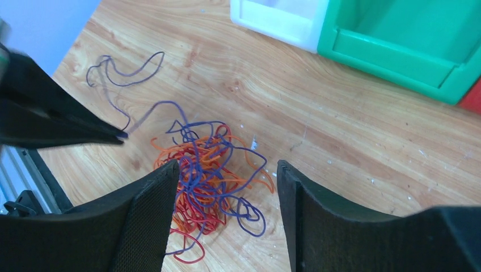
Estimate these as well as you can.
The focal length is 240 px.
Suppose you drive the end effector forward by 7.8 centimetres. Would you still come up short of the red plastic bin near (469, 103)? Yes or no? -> no
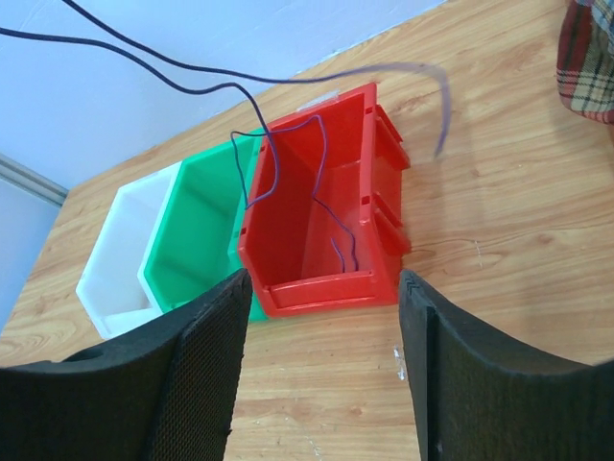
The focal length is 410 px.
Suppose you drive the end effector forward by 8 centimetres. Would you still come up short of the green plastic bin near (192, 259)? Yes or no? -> yes
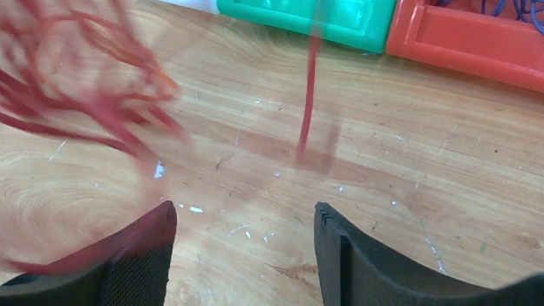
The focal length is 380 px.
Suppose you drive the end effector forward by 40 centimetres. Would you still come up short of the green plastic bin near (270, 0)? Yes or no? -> no
